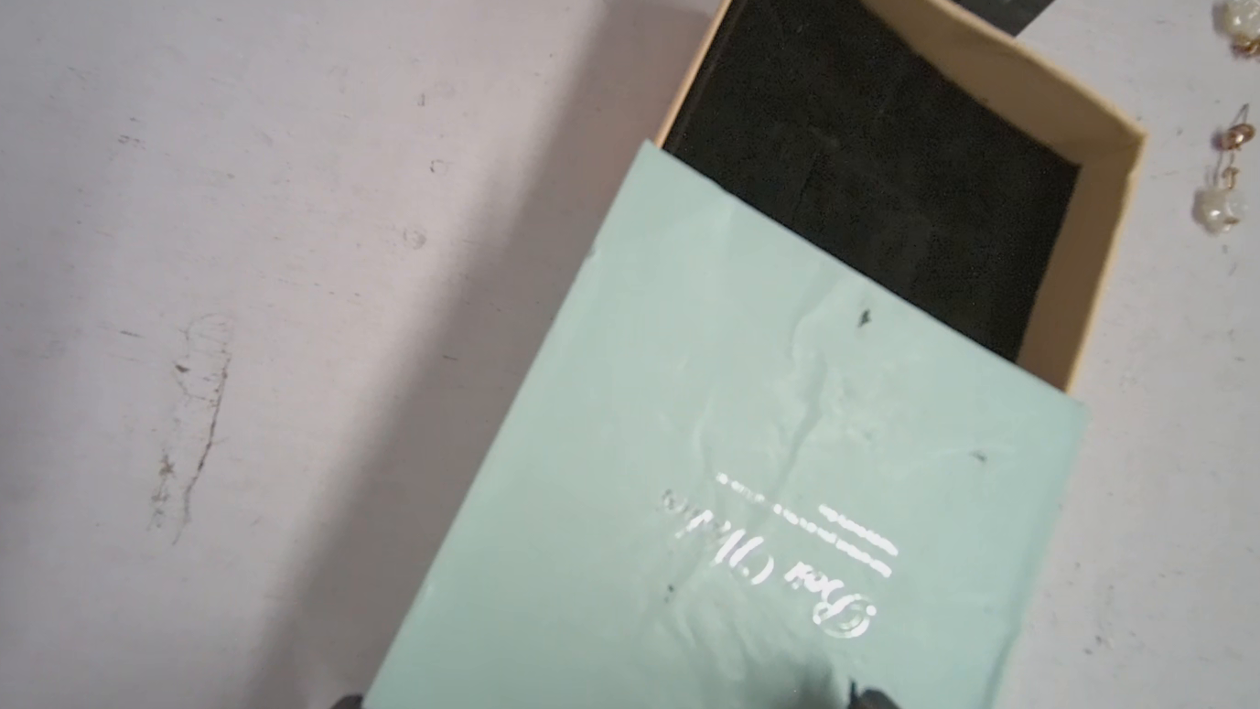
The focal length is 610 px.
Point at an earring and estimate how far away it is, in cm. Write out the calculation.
Position in the image: (1220, 209)
Edge pixels: (1216, 234), (1230, 125)
Size in the image = sqrt((1230 - 1216)**2 + (234 - 125)**2) = 110 px
Real size ~ 2.8 cm
Depth = focal length * real size / size in the image = 610 * 2.8 / 110 = 15.5 cm
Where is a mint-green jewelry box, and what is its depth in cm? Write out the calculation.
Position in the image: (762, 506)
Edge pixels: (566, 299), (1045, 539)
Size in the image = sqrt((1045 - 566)**2 + (539 - 299)**2) = 536 px
Real size ~ 8.9 cm
Depth = focal length * real size / size in the image = 610 * 8.9 / 536 = 10.1 cm
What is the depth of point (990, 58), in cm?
12.9
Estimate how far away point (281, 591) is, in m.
0.116
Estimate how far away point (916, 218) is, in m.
0.134
